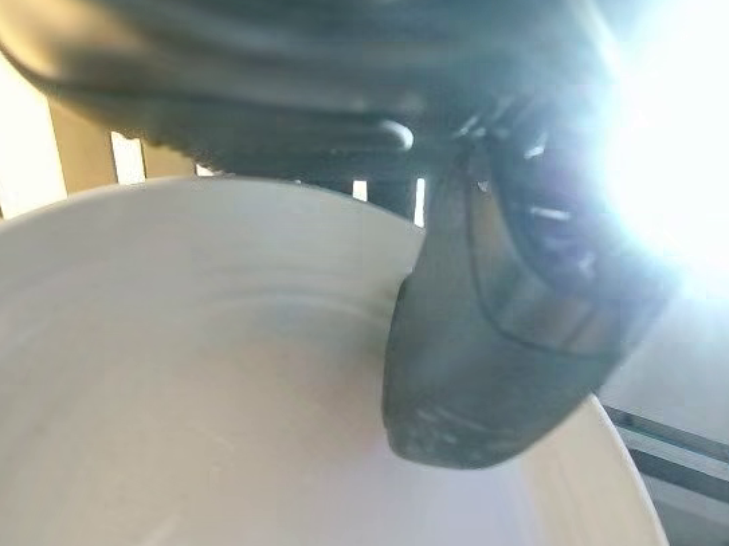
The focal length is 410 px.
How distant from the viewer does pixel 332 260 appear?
0.093 meters

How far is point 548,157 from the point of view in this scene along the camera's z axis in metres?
0.057

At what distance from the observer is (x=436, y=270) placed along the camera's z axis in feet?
0.213

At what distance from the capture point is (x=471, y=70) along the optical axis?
2.49 inches

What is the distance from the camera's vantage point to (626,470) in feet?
0.286

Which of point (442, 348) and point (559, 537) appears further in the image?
point (559, 537)

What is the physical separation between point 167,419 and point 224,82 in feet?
0.236

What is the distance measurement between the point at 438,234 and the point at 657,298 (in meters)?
0.031

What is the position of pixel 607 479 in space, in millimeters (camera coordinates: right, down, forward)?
(55, 47, 89)

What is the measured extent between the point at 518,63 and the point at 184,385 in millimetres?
92

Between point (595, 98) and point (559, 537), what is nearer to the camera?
point (595, 98)

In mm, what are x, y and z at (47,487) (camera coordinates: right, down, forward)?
(-62, 42, 80)

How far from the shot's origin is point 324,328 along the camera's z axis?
99mm

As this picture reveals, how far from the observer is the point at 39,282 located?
0.252 feet

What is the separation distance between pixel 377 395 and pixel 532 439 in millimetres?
40

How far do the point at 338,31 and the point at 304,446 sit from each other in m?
0.083

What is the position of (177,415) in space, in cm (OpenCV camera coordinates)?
(-4.2, 3.2, 9.2)

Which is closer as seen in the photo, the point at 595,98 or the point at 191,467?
the point at 595,98

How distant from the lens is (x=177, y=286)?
0.089 meters

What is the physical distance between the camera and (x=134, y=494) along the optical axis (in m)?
0.085

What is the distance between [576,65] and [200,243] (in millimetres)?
75
